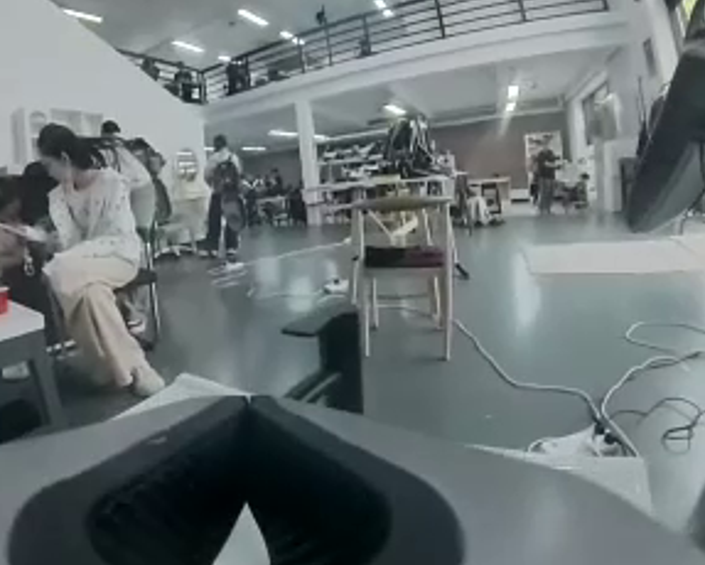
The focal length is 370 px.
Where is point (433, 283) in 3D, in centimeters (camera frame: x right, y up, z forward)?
(42.6, -1.0, 201.7)

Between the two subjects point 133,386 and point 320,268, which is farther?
point 320,268

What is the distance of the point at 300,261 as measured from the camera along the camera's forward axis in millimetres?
3668

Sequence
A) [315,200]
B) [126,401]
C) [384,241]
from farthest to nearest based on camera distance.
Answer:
[315,200] → [384,241] → [126,401]

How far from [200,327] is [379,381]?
3.850 feet

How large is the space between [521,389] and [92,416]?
157.0cm

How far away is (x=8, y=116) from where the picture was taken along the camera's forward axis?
230.5 centimetres

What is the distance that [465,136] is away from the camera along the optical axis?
19.912ft

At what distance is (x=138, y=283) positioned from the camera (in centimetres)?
150.0

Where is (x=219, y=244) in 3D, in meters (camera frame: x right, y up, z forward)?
(-1.549, 0.428, 4.188)

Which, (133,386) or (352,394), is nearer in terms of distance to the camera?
(352,394)

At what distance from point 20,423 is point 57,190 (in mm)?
982

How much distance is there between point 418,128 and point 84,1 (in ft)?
24.19

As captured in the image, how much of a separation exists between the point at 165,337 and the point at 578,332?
2099 millimetres

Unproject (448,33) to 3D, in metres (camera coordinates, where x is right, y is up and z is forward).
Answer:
(1.592, 3.573, 4.865)

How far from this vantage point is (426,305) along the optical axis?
7.432 feet

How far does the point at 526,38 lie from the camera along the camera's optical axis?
438.5cm

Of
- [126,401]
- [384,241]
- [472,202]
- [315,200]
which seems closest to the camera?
[126,401]

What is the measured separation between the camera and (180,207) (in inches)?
169.43

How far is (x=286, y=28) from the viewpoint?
5947 millimetres

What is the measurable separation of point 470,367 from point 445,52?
4.85 meters

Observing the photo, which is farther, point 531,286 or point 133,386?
point 531,286

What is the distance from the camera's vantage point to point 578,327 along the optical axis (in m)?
1.78
